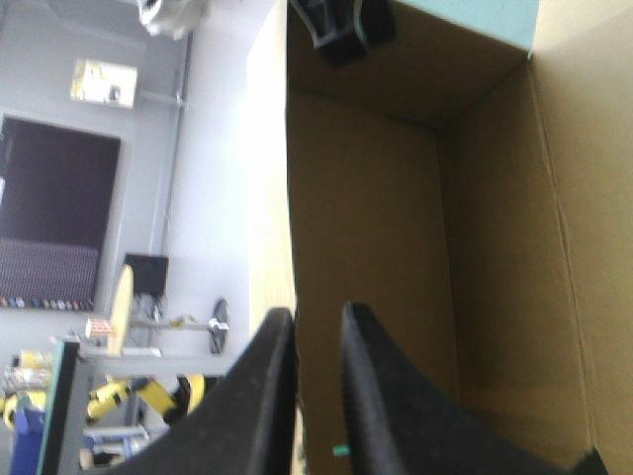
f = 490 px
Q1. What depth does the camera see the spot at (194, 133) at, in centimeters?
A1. I'd say 598 cm.

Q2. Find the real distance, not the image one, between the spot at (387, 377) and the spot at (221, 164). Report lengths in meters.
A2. That's roughly 5.04 m.

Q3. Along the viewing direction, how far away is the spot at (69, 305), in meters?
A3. Roughly 5.37 m.

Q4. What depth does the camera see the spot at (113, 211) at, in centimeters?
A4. It's about 573 cm away.

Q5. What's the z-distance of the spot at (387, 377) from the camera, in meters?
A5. Depth: 0.08 m.

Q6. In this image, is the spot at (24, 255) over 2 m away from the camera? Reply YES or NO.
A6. YES

